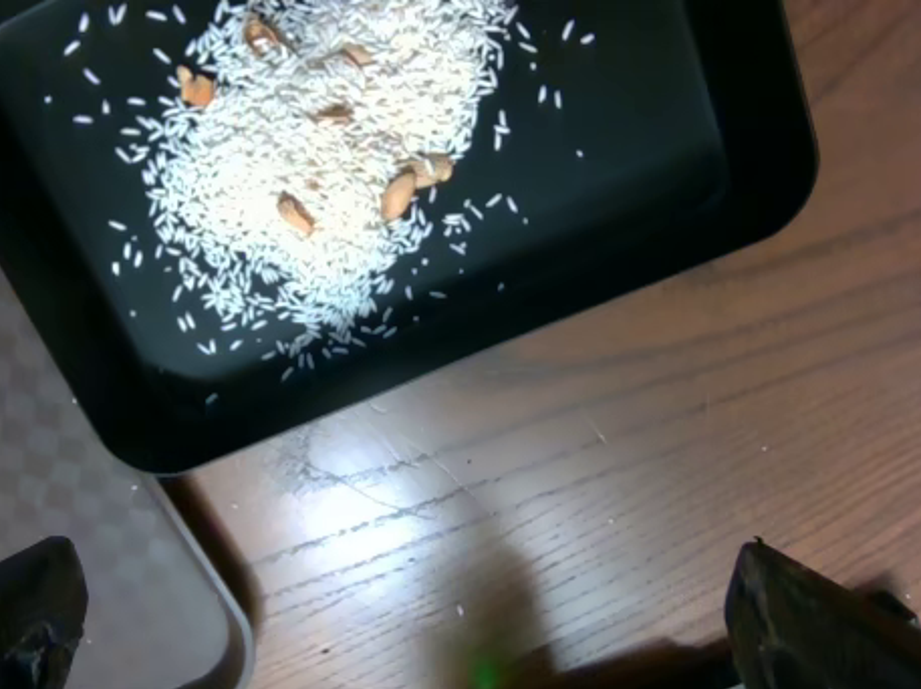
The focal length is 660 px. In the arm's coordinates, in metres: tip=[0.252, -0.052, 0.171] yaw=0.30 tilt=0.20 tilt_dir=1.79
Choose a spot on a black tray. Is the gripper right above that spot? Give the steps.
Black tray: at (706, 182)
Spot straight below the gripper: (392, 345)
Offset right in the image ≈ 0.124 m
Offset up in the image ≈ 0.065 m
Image right, in the arm's axes = (cos(yaw), sin(yaw)) = (cos(0.30), sin(0.30)) = (0.955, 0.296)
Image up, in the arm's axes = (-sin(yaw), cos(yaw)) = (-0.296, 0.955)
Move = offset right * image right + offset up * image up = 0.124 * (0.955, 0.296) + 0.065 * (-0.296, 0.955) = (0.099, 0.099) m
Goal = tip + move = (0.252, -0.052) + (0.099, 0.099) = (0.351, 0.047) m
Distance to move = sqrt(0.099^2 + 0.099^2) = 0.140 m
Lined up (within 0.02 m)? 0.140 >= 0.02, so no
